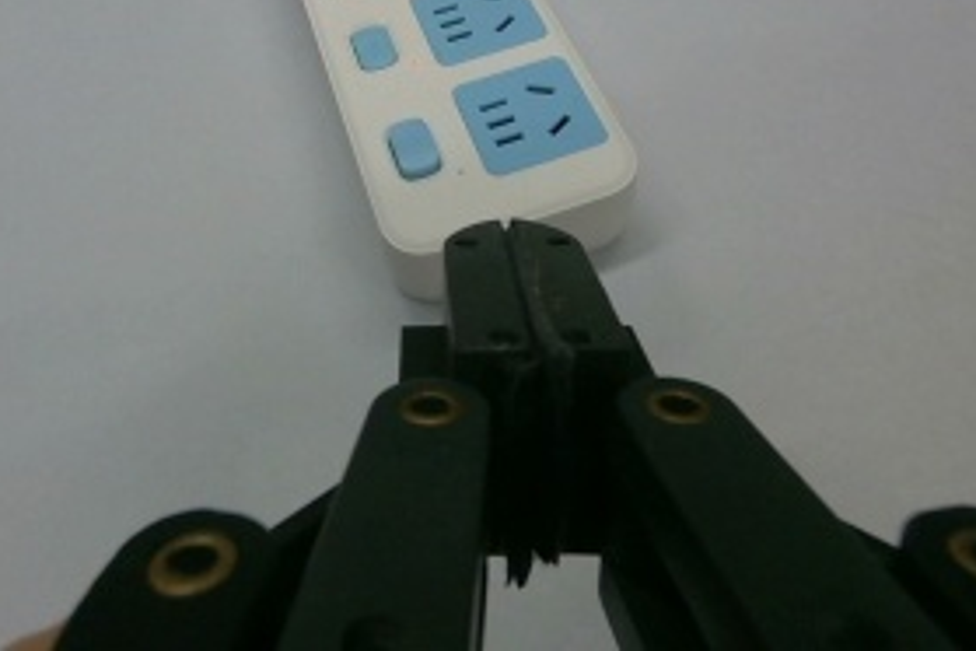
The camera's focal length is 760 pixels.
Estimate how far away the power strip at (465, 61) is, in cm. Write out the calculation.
Actual span ≈ 6.9 cm
Endpoints: (337, 104), (560, 30)
Span in pixels = sqrt((560 - 337)^2 + (104 - 30)^2) = 235 px
Distance from the camera = focal length * actual span / span in pixels = 760 * 6.9 / 235 = 22.3 cm
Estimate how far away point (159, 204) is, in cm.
24.2
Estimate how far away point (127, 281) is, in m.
0.228
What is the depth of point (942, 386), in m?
0.191
